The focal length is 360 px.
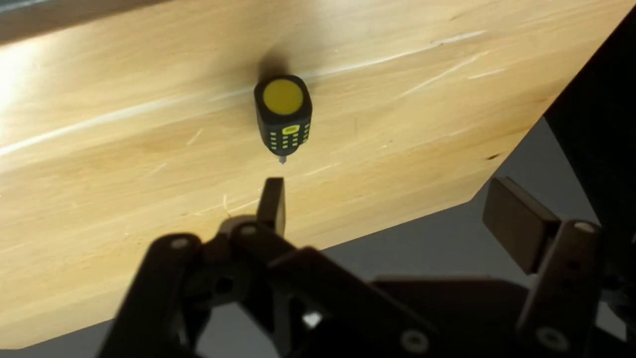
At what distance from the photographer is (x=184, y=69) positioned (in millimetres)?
188

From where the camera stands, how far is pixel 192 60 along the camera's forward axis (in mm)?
185

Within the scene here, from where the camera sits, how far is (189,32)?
6.73 inches

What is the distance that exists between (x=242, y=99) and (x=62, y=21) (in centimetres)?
9.2

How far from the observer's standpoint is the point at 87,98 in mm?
186

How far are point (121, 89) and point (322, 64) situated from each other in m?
0.109

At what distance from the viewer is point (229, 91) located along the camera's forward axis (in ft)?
0.692

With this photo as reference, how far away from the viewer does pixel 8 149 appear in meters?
0.201

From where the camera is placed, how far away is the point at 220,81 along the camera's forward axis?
20.3 centimetres

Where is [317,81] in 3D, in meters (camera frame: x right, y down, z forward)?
(-0.002, -0.061, 0.225)

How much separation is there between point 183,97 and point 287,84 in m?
0.060

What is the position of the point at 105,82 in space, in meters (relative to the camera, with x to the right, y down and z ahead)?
(-0.106, -0.049, 0.181)

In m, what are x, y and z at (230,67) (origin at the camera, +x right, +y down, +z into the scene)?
(-0.048, -0.061, 0.196)

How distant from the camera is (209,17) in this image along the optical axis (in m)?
0.167

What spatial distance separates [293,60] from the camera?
8.02 inches
